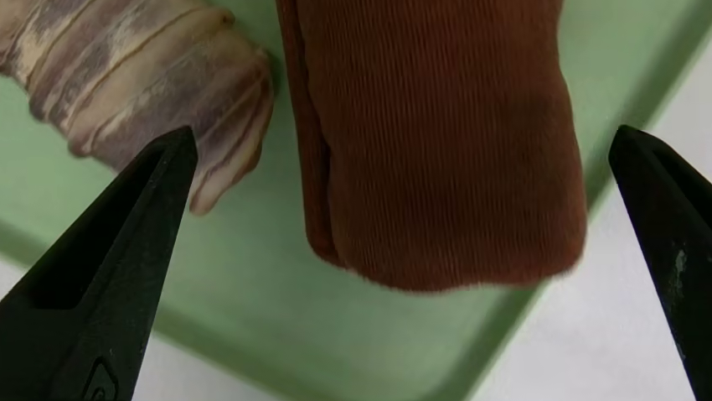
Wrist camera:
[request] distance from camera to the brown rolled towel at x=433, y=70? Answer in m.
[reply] Approximately 0.124 m
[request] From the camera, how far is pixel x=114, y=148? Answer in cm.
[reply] Approximately 16.0 cm
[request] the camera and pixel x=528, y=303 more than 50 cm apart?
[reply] Nope
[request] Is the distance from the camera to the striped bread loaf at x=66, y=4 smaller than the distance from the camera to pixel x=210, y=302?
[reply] Yep
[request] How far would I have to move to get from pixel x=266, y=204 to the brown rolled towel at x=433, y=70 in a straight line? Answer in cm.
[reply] Approximately 9.8 cm
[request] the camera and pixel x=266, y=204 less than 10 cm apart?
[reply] Nope
